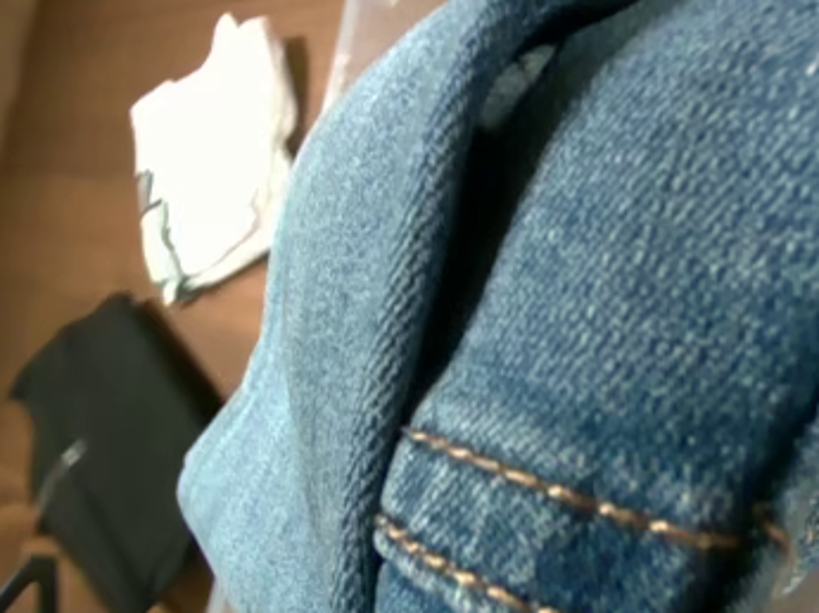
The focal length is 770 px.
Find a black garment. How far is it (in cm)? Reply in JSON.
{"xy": [115, 395], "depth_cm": 56.4}
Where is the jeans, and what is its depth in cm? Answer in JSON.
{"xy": [691, 234], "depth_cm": 6.0}
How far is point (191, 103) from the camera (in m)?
0.574
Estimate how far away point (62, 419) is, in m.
0.578
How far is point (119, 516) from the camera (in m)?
0.540
